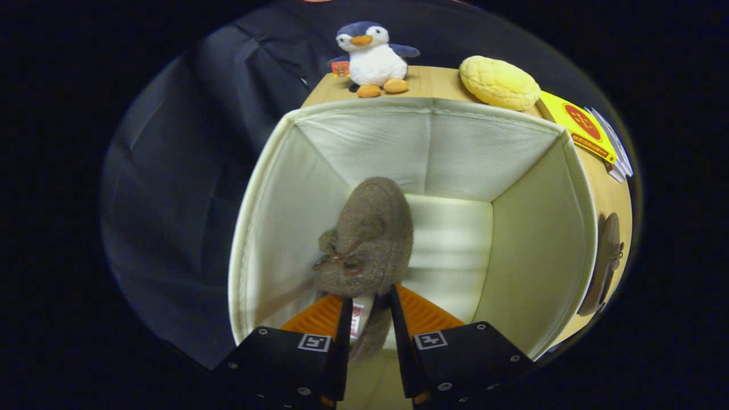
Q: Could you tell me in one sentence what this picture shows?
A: A gripper with orange and black fingers reaches into a cream fabric bin with a brown plush toy in it, while a toy penguin and a few other items sit on the wooden surface around the bin.
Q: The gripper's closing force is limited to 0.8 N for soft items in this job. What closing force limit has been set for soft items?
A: The closing force limit for soft items is 0.8 N.
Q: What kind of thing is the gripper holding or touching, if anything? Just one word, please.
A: Plush
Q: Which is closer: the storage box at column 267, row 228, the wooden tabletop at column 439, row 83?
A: The storage box
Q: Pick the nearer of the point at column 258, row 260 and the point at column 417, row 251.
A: The point at column 258, row 260
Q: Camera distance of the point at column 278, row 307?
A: 0.117 m
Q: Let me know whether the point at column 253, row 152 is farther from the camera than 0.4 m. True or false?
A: True
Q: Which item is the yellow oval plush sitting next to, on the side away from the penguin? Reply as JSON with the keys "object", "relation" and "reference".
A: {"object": "yellow oval plush", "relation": "next to", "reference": "yellow item with a red circle"}
